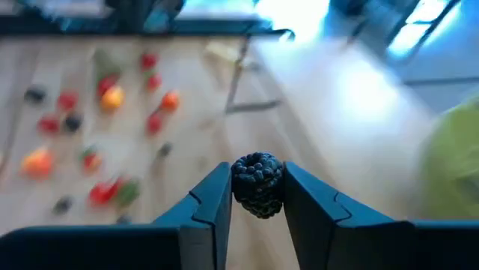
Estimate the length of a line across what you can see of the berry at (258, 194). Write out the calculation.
Real span ≈ 2.7 cm
Endpoints: (258, 152), (258, 217)
Span in the image = 217 − 152 = 65 px
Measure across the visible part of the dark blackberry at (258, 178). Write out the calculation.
Real span ≈ 2.7 cm
Endpoints: (258, 152), (258, 217)
Span in the image = 217 − 152 = 65 px
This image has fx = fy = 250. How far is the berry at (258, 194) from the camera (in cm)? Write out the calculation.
Depth = focal length × real span ÷ span in the image = 250 × 2.7 ÷ 65 = 10.4 cm
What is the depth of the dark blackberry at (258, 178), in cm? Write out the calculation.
Depth = focal length × real span ÷ span in the image = 250 × 2.7 ÷ 65 = 10.4 cm
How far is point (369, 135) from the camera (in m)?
0.480
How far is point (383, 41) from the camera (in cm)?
254.0
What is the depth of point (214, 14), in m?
0.674
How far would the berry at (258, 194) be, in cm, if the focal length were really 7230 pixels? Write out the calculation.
Depth = focal length × real span ÷ span in the image = 7230 × 2.7 ÷ 65 = 300.3 cm
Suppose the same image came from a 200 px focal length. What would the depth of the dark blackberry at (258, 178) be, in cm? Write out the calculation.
Depth = focal length × real span ÷ span in the image = 200 × 2.7 ÷ 65 = 8.3 cm
